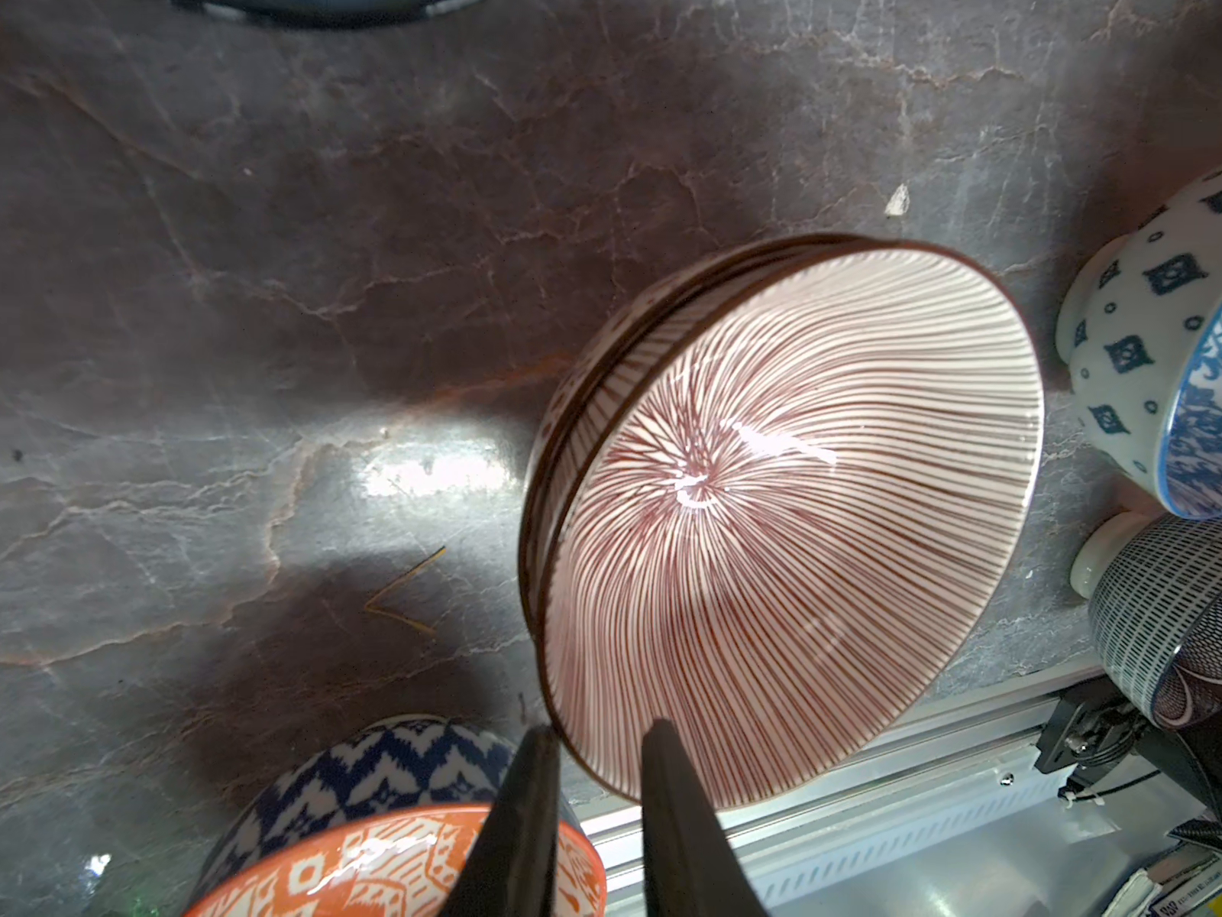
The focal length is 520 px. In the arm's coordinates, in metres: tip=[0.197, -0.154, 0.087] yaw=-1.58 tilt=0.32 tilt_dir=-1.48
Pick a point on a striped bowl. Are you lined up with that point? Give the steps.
Striped bowl: at (787, 453)
Spot straight below the gripper: (591, 719)
Offset right in the image ≈ 0.068 m
Offset up in the image ≈ 0.027 m
Image right, in the arm's axes = (cos(yaw), sin(yaw)) = (cos(-1.58), sin(-1.58)) = (-0.009, -1.000)
Image up, in the arm's axes = (-sin(yaw), cos(yaw)) = (1.000, -0.009)
Move = offset right × image right + offset up × image up = 0.068 × (-0.009, -1.000) + 0.027 × (1.000, -0.009) = (0.026, -0.068) m
Goal = tip + move = (0.197, -0.154) + (0.026, -0.068) = (0.223, -0.222) m
Distance to move = √(0.026² + (-0.068)²) = 0.073 m
Lined up (within 0.02 m)? 0.073 ≥ 0.02, so no
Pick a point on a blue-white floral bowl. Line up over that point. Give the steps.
Blue-white floral bowl: at (1199, 319)
Spot straight below the gripper: (591, 719)
Offset right in the image ≈ 0.177 m
Offset up in the image ≈ 0.058 m
Image right, in the arm's axes = (cos(yaw), sin(yaw)) = (cos(-1.58), sin(-1.58)) = (-0.009, -1.000)
Image up, in the arm's axes = (-sin(yaw), cos(yaw)) = (1.000, -0.009)
Move = offset right × image right + offset up × image up = 0.177 × (-0.009, -1.000) + 0.058 × (1.000, -0.009) = (0.056, -0.178) m
Goal = tip + move = (0.197, -0.154) + (0.056, -0.178) = (0.253, -0.332) m
Distance to move = √(0.056² + (-0.178)²) = 0.187 m
Lined up before moving (within 0.02 m)? 0.187 ≥ 0.02, so no
